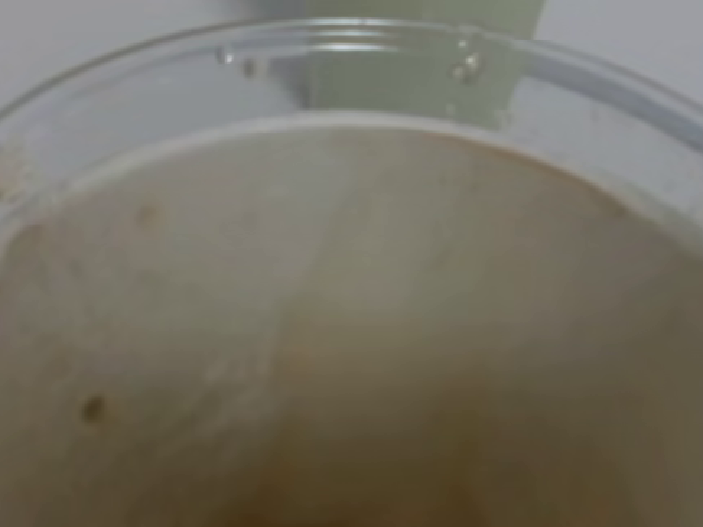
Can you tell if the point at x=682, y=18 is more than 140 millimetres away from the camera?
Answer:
Yep
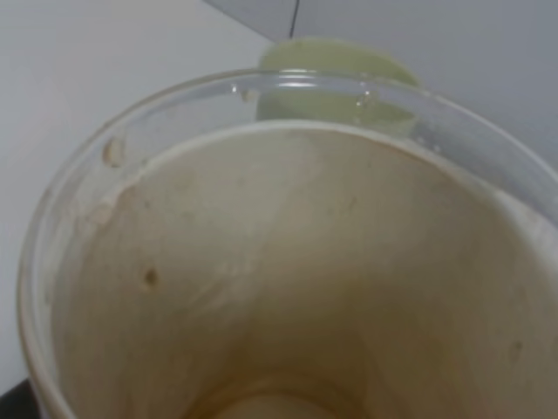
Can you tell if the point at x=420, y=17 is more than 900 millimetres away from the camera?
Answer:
Nope
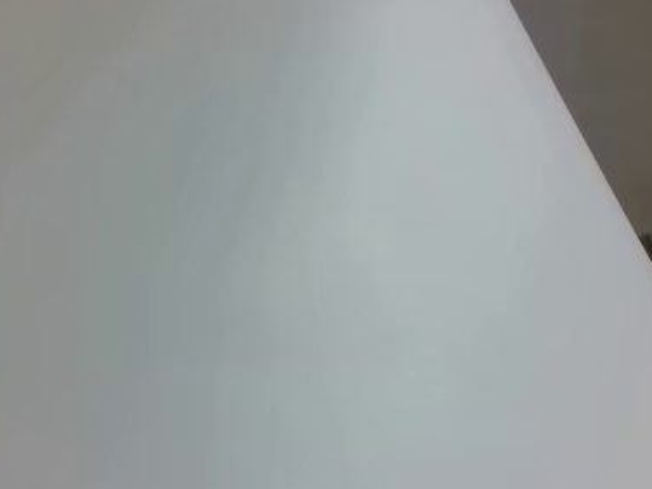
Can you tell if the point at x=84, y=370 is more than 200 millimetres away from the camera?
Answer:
Yep
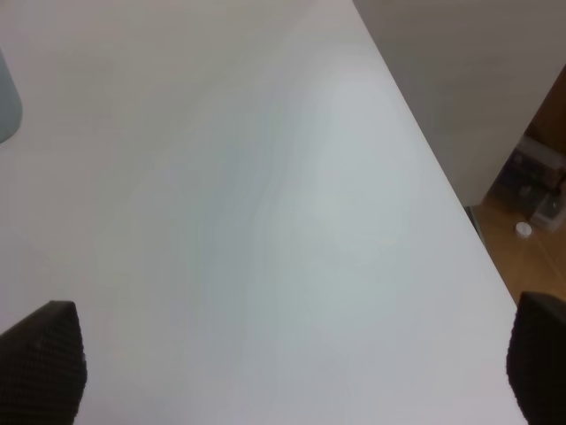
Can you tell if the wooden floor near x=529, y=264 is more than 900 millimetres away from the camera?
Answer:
Yep
